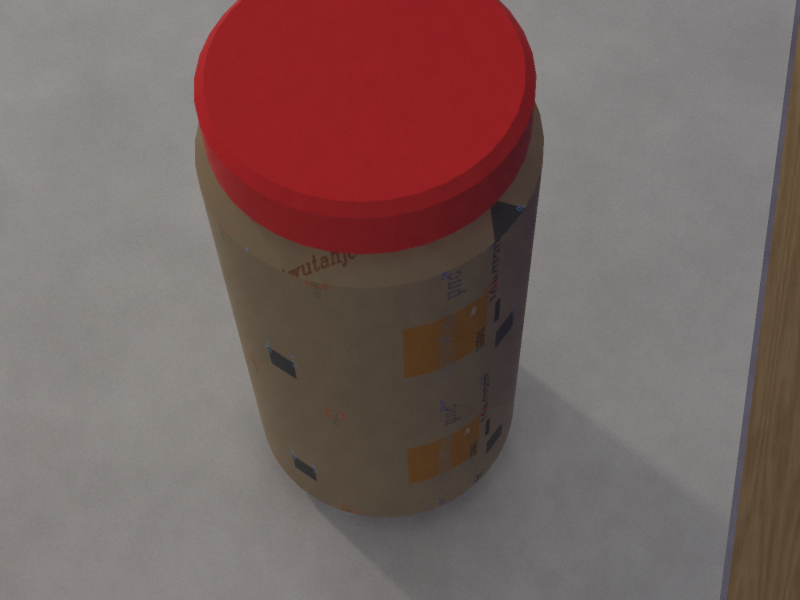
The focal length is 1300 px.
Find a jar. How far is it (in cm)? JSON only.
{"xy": [374, 233], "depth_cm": 22.2}
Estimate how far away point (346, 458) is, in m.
0.298
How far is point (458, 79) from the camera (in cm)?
23.0
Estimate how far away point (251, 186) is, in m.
0.221
